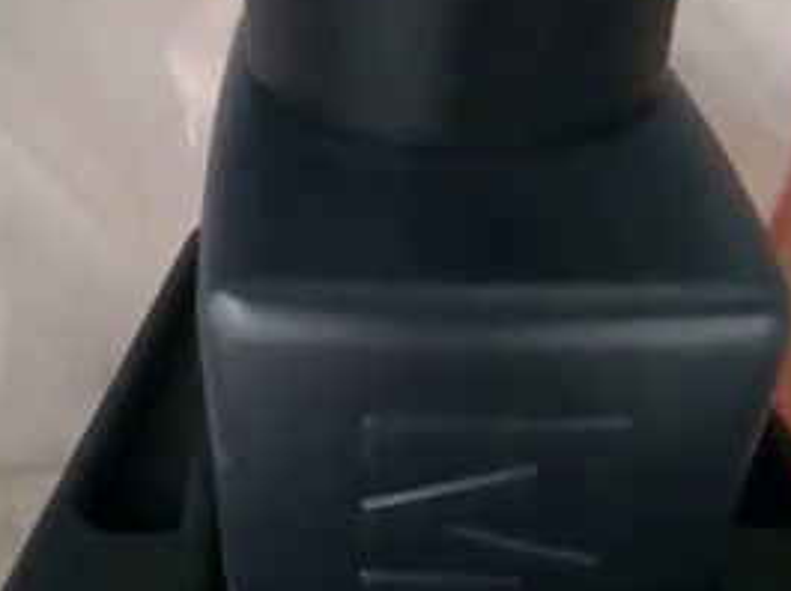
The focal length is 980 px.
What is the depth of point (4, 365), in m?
0.189
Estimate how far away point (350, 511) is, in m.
0.065
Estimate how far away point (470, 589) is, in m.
0.069
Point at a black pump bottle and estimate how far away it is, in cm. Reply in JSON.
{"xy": [496, 311], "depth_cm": 5.8}
